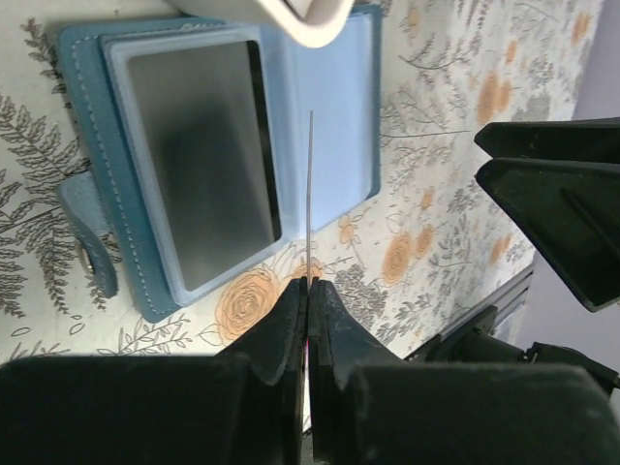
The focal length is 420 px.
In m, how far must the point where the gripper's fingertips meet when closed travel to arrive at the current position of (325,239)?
0.094

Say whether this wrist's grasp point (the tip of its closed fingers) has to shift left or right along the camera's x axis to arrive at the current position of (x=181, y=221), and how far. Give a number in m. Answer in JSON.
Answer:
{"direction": "left", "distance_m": 0.047}

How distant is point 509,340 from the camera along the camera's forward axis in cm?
71.1

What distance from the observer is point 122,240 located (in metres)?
0.143

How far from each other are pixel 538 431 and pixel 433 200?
32.2 cm

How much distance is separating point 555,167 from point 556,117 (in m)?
0.478

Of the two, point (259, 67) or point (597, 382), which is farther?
point (597, 382)

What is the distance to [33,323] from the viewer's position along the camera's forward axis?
13.4 cm

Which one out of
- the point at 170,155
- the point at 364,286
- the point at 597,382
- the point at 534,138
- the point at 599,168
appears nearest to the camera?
the point at 170,155

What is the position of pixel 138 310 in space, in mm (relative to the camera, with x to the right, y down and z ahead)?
(-67, 30, 162)

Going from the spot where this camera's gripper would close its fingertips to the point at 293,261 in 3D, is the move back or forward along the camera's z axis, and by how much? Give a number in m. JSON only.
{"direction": "forward", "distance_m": 0.076}

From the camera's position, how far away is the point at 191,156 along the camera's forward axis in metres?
0.148

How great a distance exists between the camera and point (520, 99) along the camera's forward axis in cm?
43.0

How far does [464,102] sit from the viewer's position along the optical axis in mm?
331

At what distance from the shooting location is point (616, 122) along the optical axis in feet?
0.673

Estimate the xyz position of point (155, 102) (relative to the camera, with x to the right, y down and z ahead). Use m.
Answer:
(-0.049, -0.042, 0.134)

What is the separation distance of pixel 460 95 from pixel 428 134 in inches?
2.10

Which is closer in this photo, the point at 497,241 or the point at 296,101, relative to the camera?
the point at 296,101

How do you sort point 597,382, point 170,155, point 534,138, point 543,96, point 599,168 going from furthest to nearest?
point 543,96, point 597,382, point 534,138, point 599,168, point 170,155

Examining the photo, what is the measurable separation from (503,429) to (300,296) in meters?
0.092

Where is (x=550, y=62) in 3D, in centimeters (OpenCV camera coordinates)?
(27.9, -19.7, 47.6)

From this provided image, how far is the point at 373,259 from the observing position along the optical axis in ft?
0.946

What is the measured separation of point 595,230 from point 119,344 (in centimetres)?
20.0

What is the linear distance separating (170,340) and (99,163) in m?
0.082

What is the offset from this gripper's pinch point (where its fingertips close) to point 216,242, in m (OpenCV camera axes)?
(-0.038, -0.016, 0.018)

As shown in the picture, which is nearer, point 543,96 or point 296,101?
point 296,101

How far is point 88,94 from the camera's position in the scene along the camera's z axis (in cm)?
12.3
